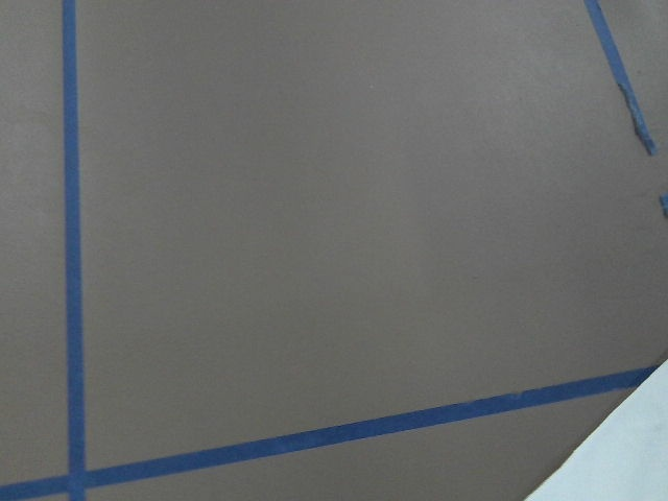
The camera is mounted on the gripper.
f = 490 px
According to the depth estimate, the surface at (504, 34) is 37 cm from the camera.
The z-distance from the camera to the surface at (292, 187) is 33 cm.
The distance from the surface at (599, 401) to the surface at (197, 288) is 26 cm.
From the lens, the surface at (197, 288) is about 32 cm away.
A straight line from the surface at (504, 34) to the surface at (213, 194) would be 25 cm long.
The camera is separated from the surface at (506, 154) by 34 cm.
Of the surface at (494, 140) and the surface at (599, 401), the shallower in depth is the surface at (599, 401).
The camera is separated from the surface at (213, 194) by 33 cm.
